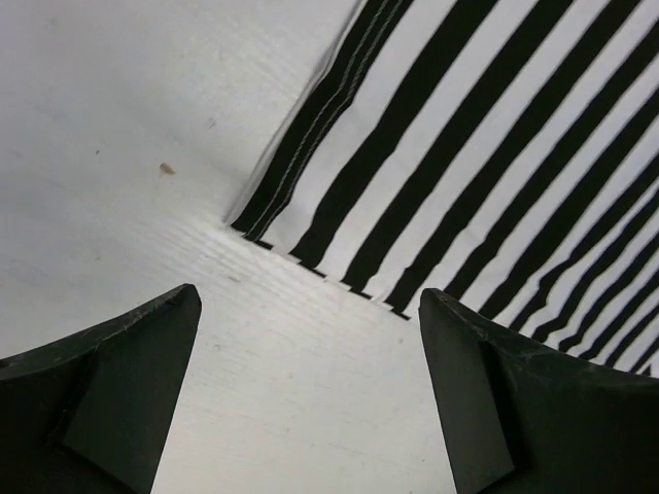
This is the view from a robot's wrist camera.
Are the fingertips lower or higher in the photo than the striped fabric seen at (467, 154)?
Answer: lower
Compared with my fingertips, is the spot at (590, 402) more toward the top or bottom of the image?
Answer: bottom
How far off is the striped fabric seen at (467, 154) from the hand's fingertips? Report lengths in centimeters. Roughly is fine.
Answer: 15 cm
